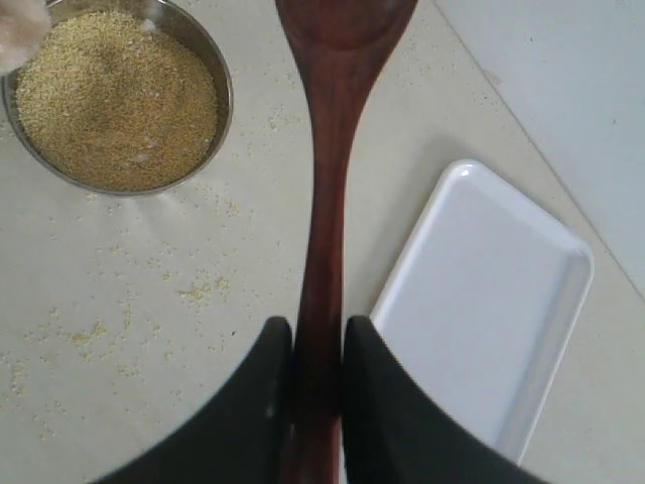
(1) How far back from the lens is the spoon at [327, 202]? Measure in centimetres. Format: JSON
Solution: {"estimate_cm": 11.2}
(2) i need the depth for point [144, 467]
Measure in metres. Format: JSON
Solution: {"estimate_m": 0.061}
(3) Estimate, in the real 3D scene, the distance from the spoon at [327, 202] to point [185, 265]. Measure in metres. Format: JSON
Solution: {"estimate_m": 0.296}
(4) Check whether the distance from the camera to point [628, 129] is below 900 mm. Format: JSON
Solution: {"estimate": true}
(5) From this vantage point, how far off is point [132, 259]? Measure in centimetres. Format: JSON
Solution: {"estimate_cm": 37.3}
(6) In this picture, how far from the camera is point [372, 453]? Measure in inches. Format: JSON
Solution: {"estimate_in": 3.0}
